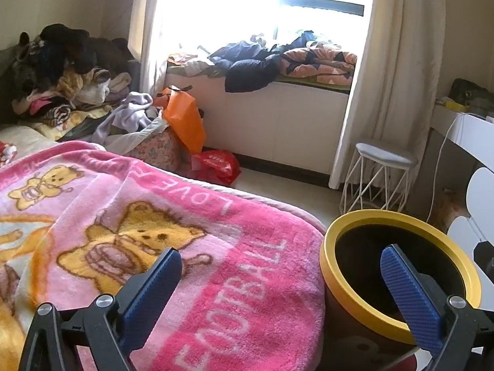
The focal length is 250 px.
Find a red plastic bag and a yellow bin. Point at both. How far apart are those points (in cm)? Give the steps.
Red plastic bag: at (217, 166), depth ≈ 149.8 cm
Yellow bin: at (352, 291), depth ≈ 24.9 cm
Offset in the image plane ≈ 51.7 cm
Depth offset = 149.8 - 24.9 = 124.9 cm
Distance = √(offset in the image plane² + depth offset²) = √(51.7² + 124.9²) = 135.2 cm
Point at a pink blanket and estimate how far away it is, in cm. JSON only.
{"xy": [213, 350], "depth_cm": 19.0}
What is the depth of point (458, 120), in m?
0.841
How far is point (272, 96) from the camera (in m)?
1.503
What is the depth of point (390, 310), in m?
0.424
